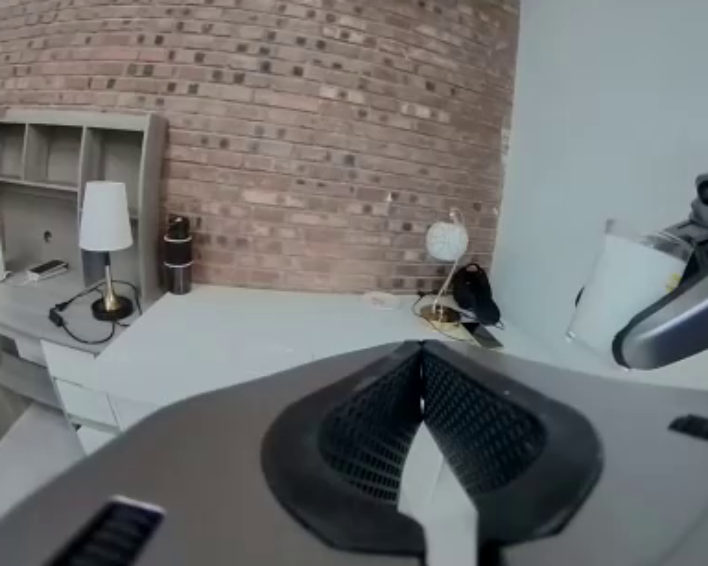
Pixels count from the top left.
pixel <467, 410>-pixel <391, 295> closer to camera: pixel <467, 410>
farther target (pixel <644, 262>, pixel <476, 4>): pixel <476, 4>
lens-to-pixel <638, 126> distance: 17.4 in
